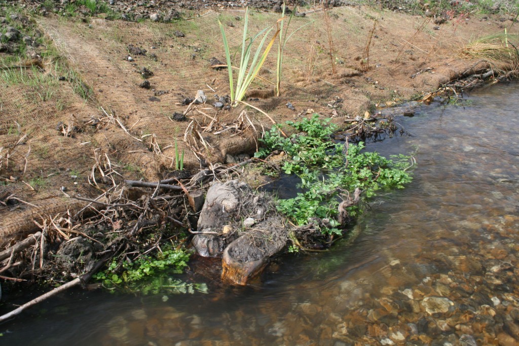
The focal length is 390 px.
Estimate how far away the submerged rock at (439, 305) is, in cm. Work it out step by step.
Endpoints: (422, 306), (453, 302)
Actual size ≈ 19.8 cm
Size in the image = √((453 - 422)² + (306 - 302)²) = 31 px
Depth = focal length × actual size / size in the image = 390 × 19.8 / 31 = 249.1 cm
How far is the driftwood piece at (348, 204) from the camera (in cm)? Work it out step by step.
Endpoints: (359, 188), (337, 219)
Actual size ≈ 31.1 cm
Size in the image = √((359 - 337)² + (219 - 188)²) = 38 px
Depth = focal length × actual size / size in the image = 390 × 31.1 / 38 = 319.2 cm
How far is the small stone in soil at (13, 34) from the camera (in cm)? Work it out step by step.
Endpoints: (4, 34), (20, 34)
Actual size ≈ 18.0 cm
Size in the image = 20 - 4 = 16 px
Depth = focal length × actual size / size in the image = 390 × 18.0 / 16 = 438.8 cm
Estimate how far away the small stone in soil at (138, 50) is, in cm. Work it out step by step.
Endpoints: (127, 47), (145, 54)
Actual size ≈ 25.0 cm
Size in the image = √((145 - 127)² + (54 - 47)²) = 19 px
Depth = focal length × actual size / size in the image = 390 × 25.0 / 19 = 513.2 cm
